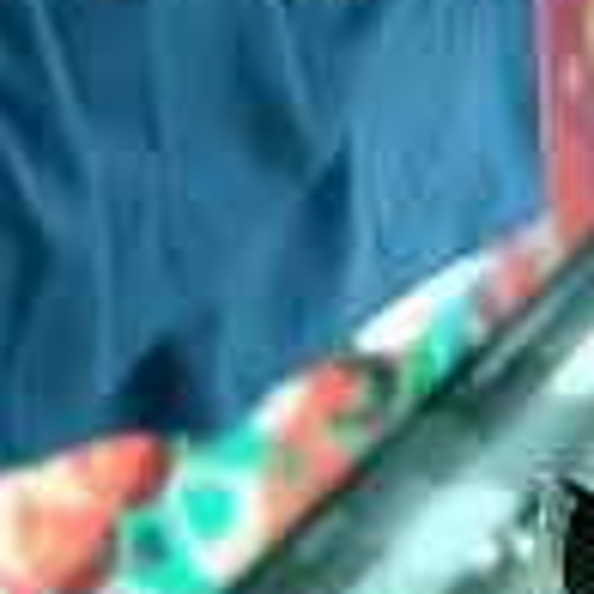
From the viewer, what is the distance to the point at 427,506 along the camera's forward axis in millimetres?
585

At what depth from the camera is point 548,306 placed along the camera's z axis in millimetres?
672

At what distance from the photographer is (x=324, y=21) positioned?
1.500 feet

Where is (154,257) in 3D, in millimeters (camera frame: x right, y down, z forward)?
(-37, -10, 381)

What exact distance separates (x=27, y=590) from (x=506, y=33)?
291 millimetres

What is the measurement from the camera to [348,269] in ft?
1.571

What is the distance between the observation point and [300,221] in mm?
459

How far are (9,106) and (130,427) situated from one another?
0.458 feet

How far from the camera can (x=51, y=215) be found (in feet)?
1.087

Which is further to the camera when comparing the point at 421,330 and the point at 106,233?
the point at 421,330

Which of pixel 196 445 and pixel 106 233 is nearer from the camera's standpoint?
pixel 106 233

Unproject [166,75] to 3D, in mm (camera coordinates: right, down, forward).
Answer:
(-34, -58, 379)

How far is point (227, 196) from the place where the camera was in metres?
0.408

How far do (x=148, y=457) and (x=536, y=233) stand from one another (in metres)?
0.256

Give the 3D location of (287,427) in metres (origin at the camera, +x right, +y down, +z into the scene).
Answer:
(-0.003, 0.046, 0.515)

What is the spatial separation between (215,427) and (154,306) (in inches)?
2.74

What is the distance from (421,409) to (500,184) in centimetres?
9.7

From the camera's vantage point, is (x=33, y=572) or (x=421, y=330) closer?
(x=33, y=572)

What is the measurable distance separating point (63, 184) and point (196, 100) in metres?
0.066

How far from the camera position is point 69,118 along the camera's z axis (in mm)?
335

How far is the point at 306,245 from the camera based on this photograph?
467mm
